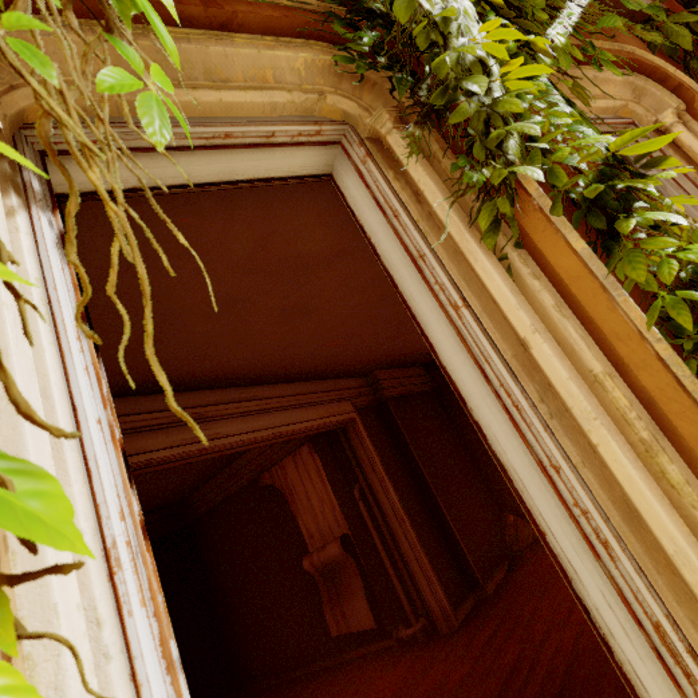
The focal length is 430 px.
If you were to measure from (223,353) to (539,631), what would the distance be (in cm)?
438

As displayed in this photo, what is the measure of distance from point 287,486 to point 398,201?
731cm

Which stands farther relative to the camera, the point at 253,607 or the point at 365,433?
the point at 253,607

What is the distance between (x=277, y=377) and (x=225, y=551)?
5.19 meters

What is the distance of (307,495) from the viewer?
7.80 m

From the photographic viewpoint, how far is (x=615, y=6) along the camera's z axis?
2.63 m

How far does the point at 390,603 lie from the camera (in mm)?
6716

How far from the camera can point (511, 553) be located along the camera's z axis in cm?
741

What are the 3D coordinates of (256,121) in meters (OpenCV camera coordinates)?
(-0.34, -0.86, 1.59)

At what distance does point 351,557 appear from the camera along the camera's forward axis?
6.96 meters

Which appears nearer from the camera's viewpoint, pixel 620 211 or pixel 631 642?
pixel 631 642

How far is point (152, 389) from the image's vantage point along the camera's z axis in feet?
15.0

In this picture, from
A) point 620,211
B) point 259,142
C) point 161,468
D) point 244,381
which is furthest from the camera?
point 244,381

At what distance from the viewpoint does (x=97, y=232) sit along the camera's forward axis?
254cm

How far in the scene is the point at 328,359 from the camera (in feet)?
20.1

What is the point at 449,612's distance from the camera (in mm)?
5958

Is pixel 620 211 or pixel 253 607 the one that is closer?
pixel 620 211

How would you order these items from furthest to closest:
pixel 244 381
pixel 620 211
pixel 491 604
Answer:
pixel 491 604, pixel 244 381, pixel 620 211

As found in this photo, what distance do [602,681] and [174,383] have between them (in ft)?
14.8

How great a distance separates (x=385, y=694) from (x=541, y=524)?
5.05 metres

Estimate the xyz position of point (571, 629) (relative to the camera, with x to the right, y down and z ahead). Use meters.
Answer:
(2.17, 2.70, 4.20)

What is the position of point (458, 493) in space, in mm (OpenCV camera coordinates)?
(1929, 2494, 7506)

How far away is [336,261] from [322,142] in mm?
2203
